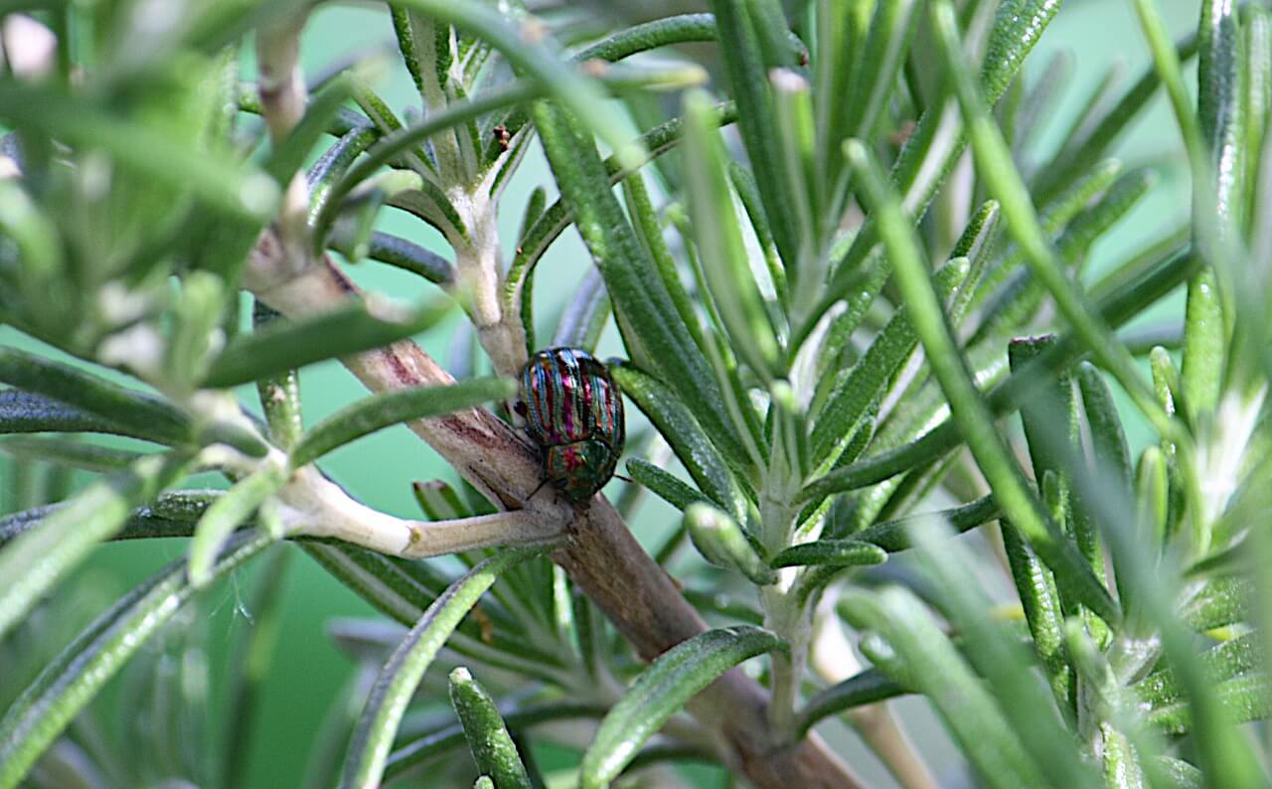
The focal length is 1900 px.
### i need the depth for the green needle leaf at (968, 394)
about 0.088 m

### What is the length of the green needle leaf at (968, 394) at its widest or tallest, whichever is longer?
about 0.025 m

